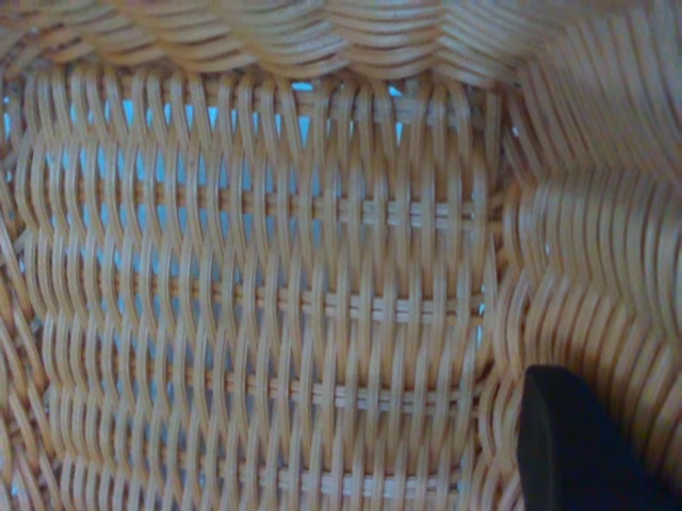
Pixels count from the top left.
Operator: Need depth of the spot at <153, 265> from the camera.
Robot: 19.5 cm
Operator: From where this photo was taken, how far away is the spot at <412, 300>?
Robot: 17.8 cm
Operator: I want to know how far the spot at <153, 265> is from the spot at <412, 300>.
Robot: 7.8 cm
